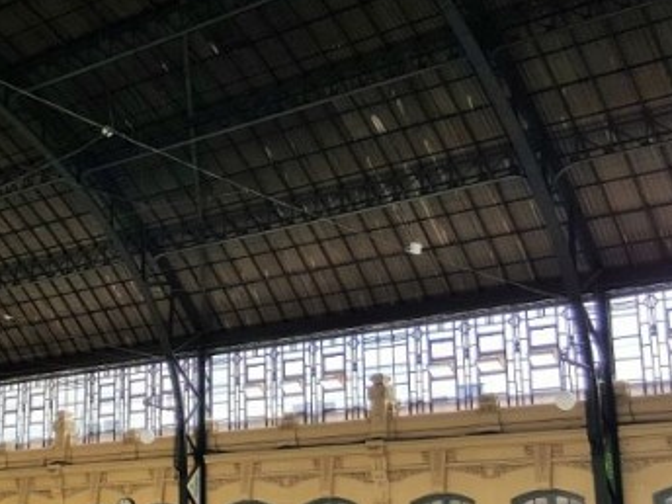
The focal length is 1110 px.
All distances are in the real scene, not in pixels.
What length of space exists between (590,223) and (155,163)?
41.9ft

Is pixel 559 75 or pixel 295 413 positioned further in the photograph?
pixel 295 413

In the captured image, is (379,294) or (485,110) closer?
(485,110)

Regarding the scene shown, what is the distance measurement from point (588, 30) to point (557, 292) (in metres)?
8.67

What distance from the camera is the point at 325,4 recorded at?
27.6 m

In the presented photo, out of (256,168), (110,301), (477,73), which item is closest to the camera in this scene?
(477,73)

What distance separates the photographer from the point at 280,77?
29895 mm

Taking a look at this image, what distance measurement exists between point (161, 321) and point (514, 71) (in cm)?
1484

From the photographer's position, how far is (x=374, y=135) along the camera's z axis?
102 feet

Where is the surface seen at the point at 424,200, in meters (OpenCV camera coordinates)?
(2.50, -1.49, 33.06)

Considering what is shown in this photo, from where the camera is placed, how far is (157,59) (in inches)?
1180

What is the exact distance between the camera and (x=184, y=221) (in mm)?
35476

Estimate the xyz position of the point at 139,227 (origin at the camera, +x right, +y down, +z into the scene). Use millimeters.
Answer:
(-6462, -818, 36135)

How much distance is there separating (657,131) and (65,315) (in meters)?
22.6

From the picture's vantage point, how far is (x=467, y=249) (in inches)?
1337

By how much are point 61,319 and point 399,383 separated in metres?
13.7

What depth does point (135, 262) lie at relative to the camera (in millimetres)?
35308

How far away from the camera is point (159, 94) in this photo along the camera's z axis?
31137 millimetres

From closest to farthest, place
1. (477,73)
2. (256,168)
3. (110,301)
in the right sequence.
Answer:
(477,73), (256,168), (110,301)

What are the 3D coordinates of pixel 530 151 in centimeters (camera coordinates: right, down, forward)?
(470, -247, 2862)

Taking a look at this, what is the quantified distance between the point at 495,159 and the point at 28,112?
13.2 m

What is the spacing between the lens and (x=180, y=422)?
38790 millimetres

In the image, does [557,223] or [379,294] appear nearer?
[557,223]
